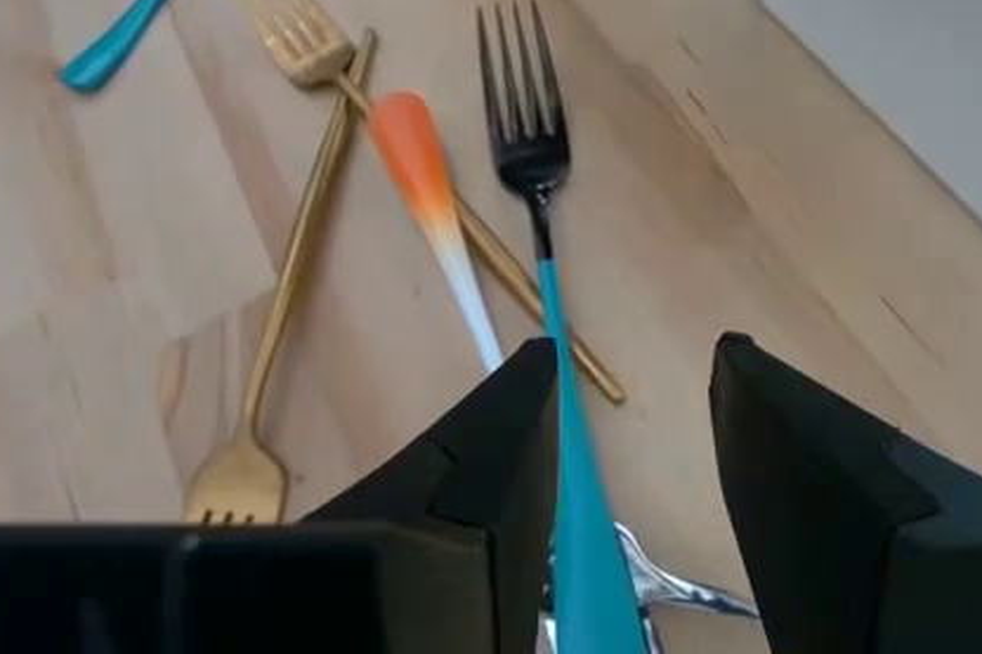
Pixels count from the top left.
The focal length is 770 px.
Shift needed to aim at the blue handle near <593, 591>, excluding any forward motion in cm? 0.5 left, then 9.2 down
What movement along the gripper's own three axes takes its tips to the blue-handled fork near <90, 67> in cm? 19.6 left, then 1.2 up, then 20.1 forward
Report the distance the blue handle near <593, 591> lies ahead of the fingertips along the gripper's heading. I need it in cm. 4.8
